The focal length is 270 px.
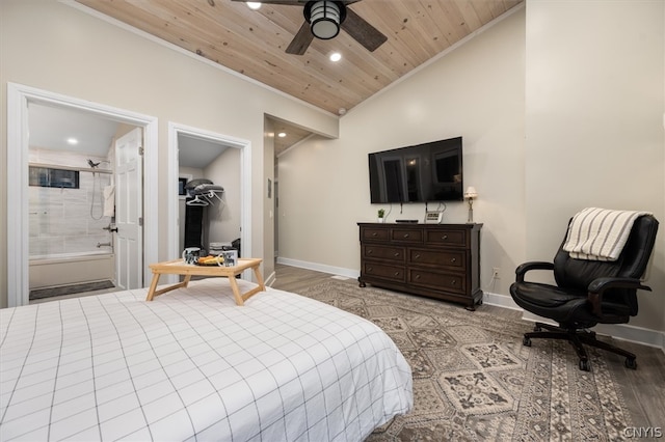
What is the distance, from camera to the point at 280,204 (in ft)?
20.9

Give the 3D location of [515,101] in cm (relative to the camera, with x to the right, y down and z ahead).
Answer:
(218, -142, 318)

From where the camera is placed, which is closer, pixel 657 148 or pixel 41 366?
pixel 41 366

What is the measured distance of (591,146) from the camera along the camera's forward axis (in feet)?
8.07

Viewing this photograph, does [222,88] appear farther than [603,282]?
Yes

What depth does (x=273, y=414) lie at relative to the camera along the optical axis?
70 cm

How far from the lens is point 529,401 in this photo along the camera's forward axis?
160 centimetres

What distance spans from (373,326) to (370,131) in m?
4.03

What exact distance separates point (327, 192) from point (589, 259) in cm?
389

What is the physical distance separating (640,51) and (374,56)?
2562 millimetres

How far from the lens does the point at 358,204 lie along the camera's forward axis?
15.6 feet

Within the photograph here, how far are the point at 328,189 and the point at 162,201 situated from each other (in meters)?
3.04

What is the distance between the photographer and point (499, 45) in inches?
130

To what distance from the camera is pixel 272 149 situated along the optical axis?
4285 mm

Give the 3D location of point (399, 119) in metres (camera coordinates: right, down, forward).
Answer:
(1.06, -1.60, 4.23)

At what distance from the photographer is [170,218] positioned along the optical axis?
281 centimetres

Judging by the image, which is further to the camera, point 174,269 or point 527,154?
point 527,154

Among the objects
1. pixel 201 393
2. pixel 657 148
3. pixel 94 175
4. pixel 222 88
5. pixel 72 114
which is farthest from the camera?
pixel 94 175

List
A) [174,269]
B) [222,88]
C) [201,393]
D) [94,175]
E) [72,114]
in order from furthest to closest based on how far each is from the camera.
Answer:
[94,175] → [72,114] → [222,88] → [174,269] → [201,393]

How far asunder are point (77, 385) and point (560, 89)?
3830 millimetres

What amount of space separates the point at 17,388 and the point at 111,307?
659 millimetres

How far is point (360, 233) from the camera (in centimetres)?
422

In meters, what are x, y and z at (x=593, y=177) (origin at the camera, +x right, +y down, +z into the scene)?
(2.41, -0.40, 2.46)
